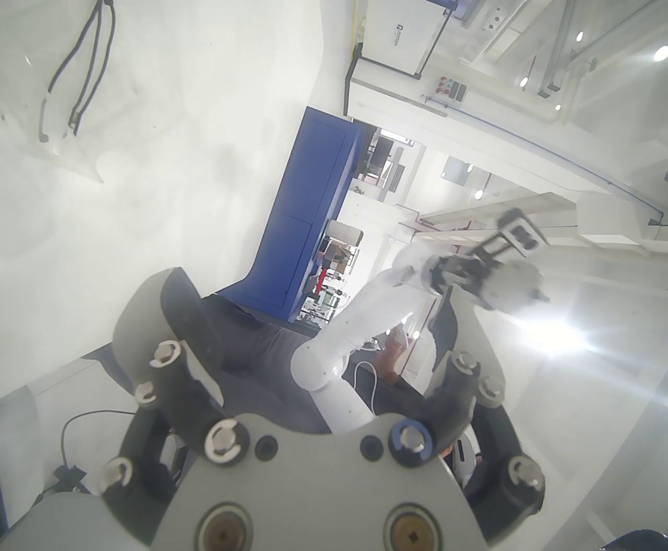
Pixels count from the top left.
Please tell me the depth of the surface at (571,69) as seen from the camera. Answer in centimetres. 365.6 centimetres
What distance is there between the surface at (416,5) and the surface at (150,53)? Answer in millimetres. 4374 millimetres
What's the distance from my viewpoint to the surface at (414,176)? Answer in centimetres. 694.3 centimetres
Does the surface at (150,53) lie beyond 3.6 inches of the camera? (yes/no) Yes
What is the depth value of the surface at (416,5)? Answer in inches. 112.9 inches
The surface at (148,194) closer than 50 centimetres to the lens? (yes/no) Yes
